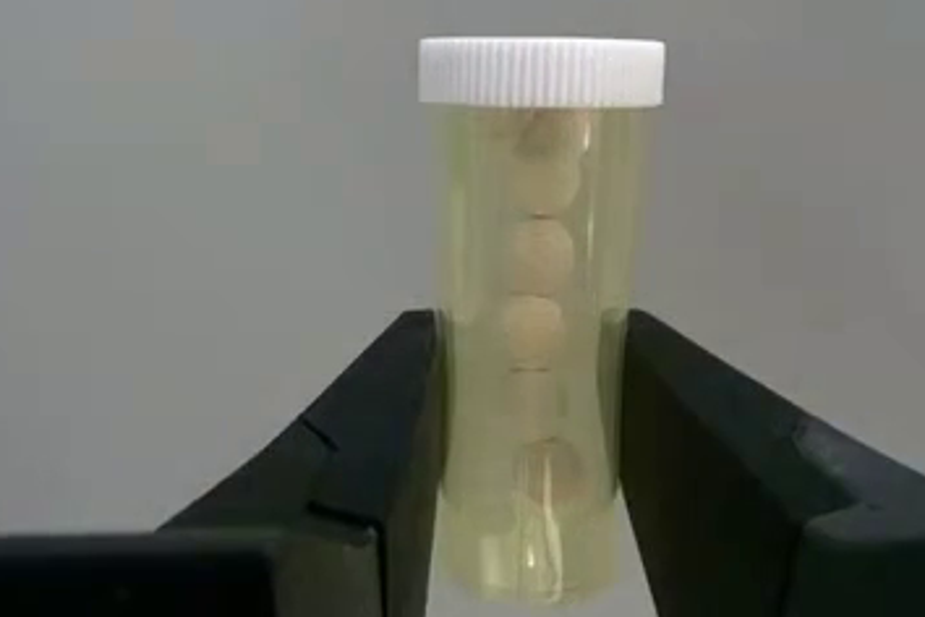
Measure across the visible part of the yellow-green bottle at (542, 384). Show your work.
Actual size ≈ 6.1 cm
Edge pixels: (542, 40), (542, 602)
Size in pixels = 602 - 40 = 562 px
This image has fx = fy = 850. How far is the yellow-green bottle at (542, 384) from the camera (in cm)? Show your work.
Depth = focal length · actual size / size in pixels = 850 · 6.1 / 562 = 9.2 cm
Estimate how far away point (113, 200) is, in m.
0.242
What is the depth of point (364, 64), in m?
0.220
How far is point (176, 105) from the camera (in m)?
0.237
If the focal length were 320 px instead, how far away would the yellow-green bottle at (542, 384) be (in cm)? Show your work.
Depth = focal length · actual size / size in pixels = 320 · 6.1 / 562 = 3.5 cm
